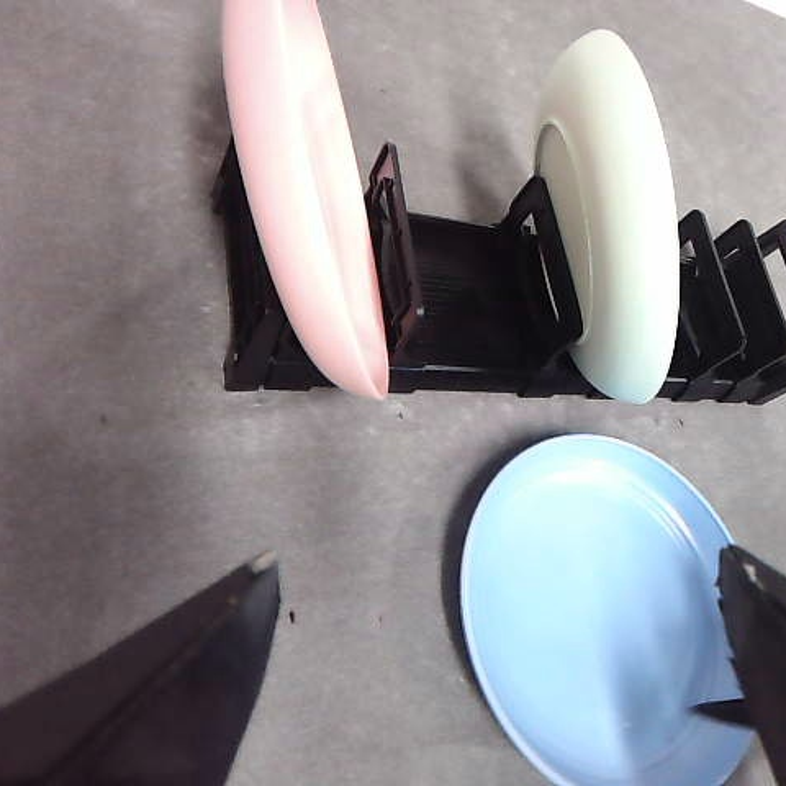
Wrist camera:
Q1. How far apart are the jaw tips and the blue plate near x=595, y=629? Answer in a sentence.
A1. Measured from the fingertips, the blue plate near x=595, y=629 is 0.318 m away.

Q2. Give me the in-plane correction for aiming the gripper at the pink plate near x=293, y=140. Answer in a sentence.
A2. Pointing the fingers straight at the pink plate near x=293, y=140 calls for a shift of 0.069 m to the left and 0.063 m up.

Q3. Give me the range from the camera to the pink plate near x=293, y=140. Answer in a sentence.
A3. Looking through the camera, the pink plate near x=293, y=140 is about 0.246 m away.

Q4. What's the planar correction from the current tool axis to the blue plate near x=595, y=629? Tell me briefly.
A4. Move 0.052 m to the right and 0.200 m down.

